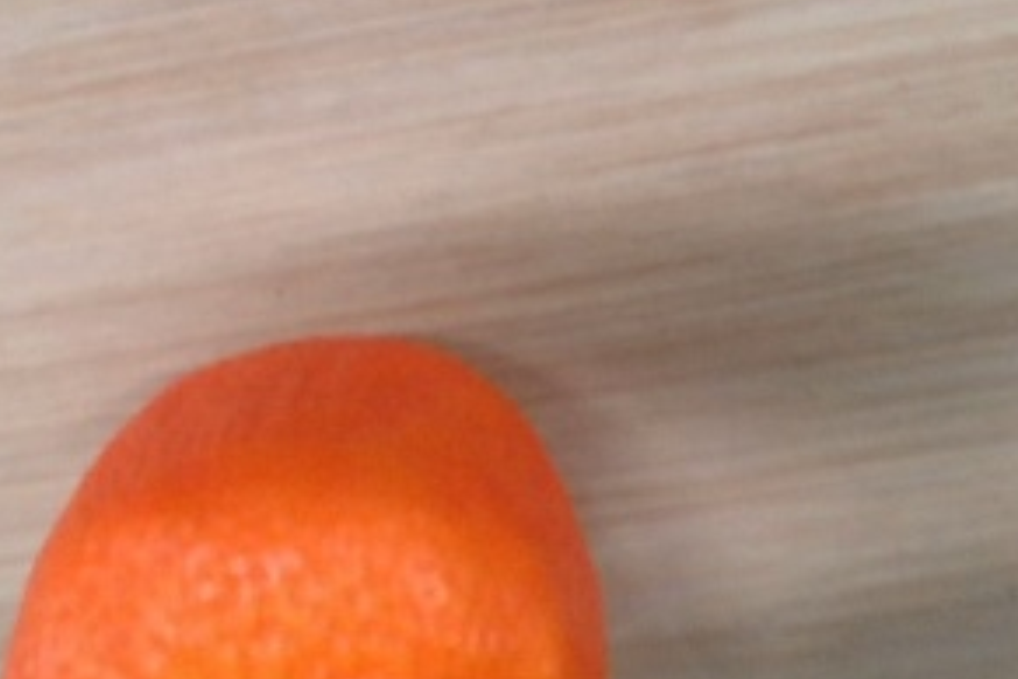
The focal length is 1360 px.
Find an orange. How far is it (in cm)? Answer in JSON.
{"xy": [309, 656], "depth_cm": 12.8}
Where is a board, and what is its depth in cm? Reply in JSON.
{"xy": [862, 218], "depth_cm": 17.0}
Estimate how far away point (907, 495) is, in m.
0.179
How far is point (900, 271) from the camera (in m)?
0.172
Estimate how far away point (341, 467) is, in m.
0.137
